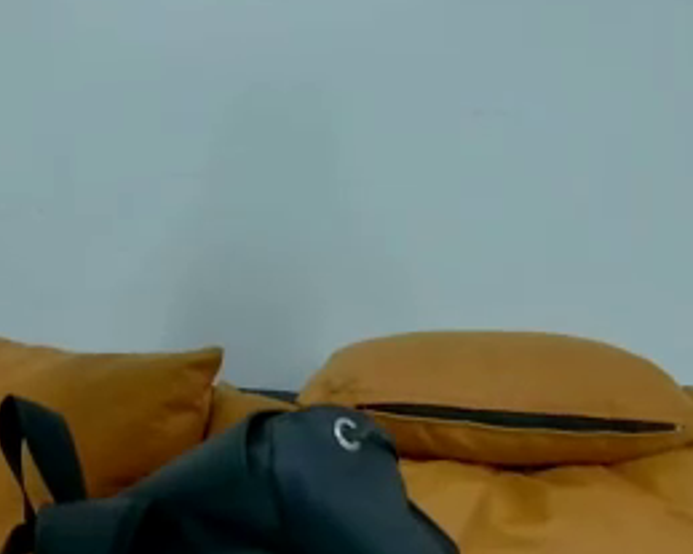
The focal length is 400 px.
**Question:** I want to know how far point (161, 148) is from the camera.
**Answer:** 56.3 centimeters

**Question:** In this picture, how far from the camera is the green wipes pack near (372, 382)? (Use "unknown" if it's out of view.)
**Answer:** unknown

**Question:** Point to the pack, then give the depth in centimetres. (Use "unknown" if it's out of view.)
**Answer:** (252, 528), 13.4 centimeters

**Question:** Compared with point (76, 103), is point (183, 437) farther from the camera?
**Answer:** no

